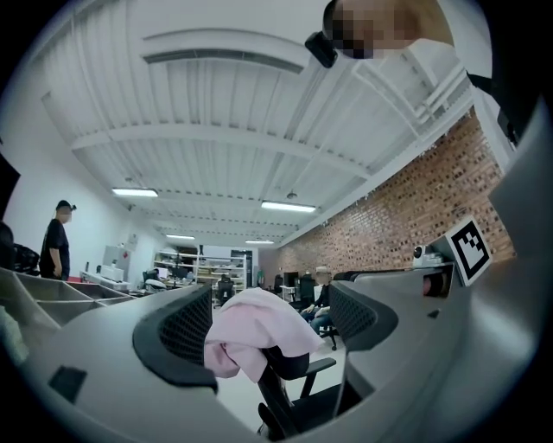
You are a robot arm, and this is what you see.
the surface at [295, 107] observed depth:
1.27 m.
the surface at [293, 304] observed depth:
2.86 m.
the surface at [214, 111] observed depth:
1.24 m.
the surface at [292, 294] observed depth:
3.32 m.
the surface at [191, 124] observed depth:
1.30 m.
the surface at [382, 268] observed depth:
1.74 m.
